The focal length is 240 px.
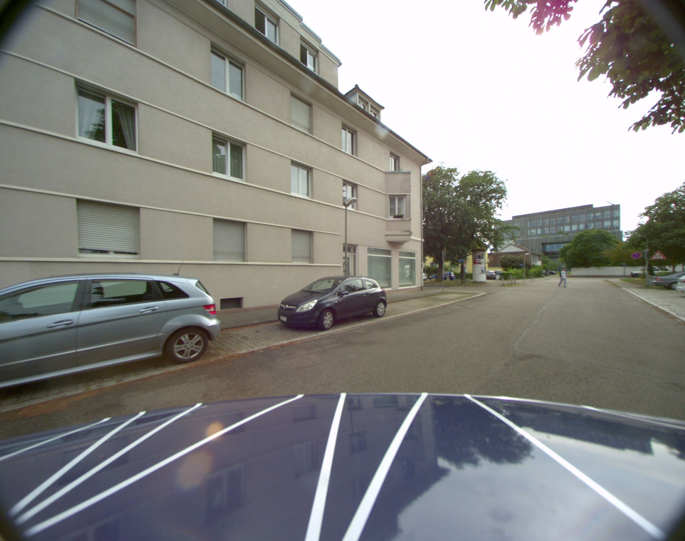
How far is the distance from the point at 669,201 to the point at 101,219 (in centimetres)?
3722

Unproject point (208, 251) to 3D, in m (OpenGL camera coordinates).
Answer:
(-4.55, 0.72, -8.11)

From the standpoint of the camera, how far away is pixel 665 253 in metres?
20.8

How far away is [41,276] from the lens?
18.4 feet

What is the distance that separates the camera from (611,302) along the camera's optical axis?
1299cm

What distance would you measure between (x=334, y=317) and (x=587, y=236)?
68.9m

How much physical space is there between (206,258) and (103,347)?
4.98 meters

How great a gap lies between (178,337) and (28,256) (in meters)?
4.84

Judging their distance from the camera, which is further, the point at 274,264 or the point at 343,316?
the point at 274,264

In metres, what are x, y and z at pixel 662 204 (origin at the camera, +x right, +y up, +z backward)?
(27.35, 5.92, -20.67)

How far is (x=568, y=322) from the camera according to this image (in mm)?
8000

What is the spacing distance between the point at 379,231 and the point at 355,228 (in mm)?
2151

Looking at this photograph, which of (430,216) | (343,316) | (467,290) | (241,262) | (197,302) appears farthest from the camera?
(430,216)

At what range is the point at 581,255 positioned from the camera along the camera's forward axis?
5360cm

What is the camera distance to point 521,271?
4310cm

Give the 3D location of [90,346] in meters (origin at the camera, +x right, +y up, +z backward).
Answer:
(-3.56, -1.03, -3.38)

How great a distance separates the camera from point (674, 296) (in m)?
15.0

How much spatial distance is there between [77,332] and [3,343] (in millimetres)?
602

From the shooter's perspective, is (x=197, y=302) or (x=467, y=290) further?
(x=467, y=290)

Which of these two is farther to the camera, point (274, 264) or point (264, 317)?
point (274, 264)

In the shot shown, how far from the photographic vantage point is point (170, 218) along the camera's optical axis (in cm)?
732

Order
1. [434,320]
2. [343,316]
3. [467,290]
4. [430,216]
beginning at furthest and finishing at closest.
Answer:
1. [430,216]
2. [467,290]
3. [434,320]
4. [343,316]

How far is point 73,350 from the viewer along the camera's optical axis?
3276 millimetres
